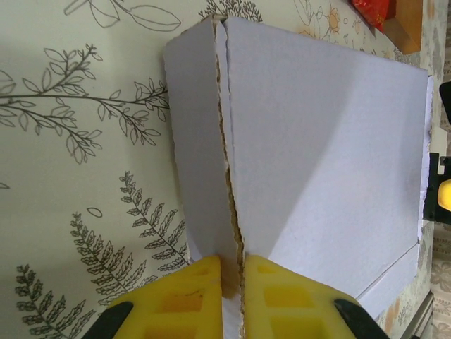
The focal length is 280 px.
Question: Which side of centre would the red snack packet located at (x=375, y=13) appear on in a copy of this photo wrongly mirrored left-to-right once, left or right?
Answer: left

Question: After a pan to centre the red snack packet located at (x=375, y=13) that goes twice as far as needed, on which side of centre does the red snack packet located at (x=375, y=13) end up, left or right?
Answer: left

